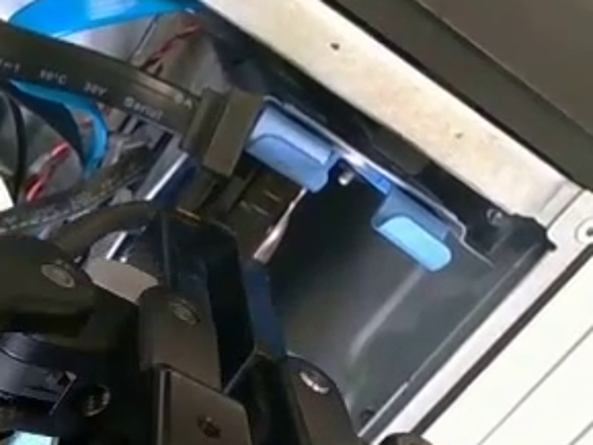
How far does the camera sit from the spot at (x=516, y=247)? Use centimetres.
17.0 cm from the camera.
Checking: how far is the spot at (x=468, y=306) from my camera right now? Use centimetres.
17.9 cm, roughly.
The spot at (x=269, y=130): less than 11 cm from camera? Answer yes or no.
No
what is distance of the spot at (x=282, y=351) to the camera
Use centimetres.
About 13.4 cm.
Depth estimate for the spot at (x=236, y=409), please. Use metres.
Roughly 0.102 m from the viewpoint.
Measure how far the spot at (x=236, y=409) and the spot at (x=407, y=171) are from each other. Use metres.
The distance is about 0.078 m.
